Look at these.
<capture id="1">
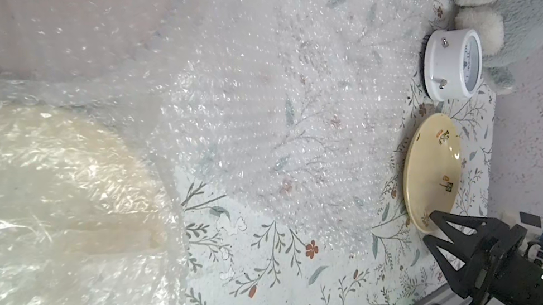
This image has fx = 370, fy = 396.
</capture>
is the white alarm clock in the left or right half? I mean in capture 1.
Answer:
right
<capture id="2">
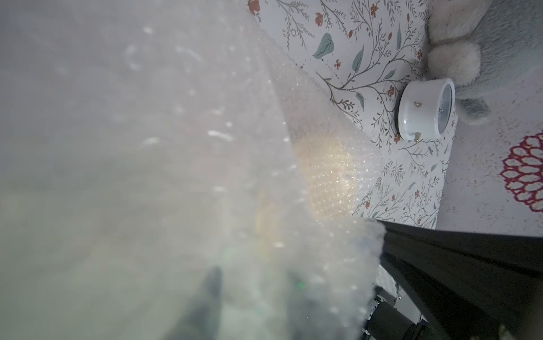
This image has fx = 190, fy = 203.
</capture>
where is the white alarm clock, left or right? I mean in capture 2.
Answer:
right
